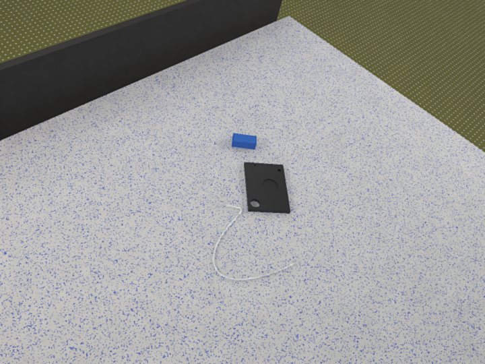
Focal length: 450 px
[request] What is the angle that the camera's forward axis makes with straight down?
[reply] 40°
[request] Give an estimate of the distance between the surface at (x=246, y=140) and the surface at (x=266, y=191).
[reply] 5.8 in
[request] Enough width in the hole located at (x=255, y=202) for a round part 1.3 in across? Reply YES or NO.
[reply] NO
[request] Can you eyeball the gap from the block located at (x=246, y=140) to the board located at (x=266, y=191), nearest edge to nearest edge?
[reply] 1.9 in
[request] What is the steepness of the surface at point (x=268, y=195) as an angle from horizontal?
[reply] 2°
